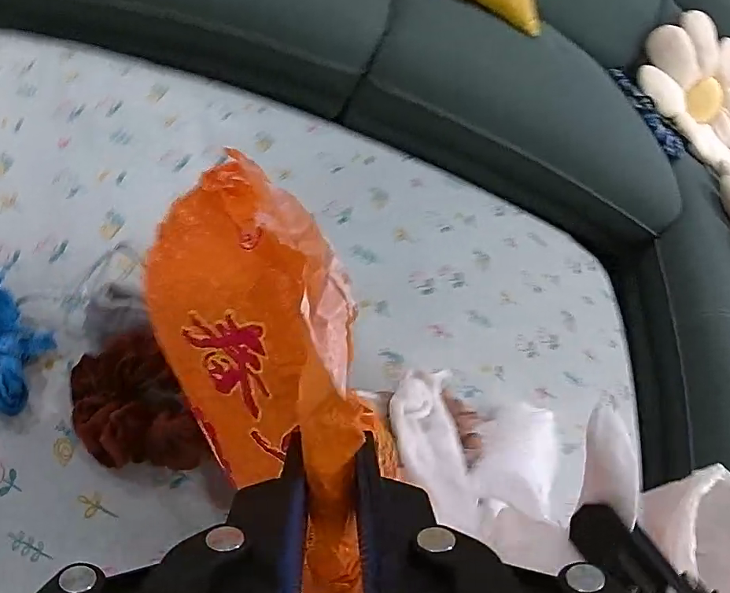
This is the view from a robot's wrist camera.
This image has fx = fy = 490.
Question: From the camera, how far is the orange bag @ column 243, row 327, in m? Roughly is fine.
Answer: 0.13 metres

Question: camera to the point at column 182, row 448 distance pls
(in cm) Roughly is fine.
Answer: 20 centimetres

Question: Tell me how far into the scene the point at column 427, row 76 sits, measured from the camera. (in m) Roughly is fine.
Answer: 0.70 metres

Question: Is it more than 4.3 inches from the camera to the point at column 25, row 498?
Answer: Yes

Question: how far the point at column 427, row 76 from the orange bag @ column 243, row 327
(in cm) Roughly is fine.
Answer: 69 centimetres

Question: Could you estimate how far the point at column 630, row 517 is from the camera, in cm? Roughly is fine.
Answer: 13 centimetres

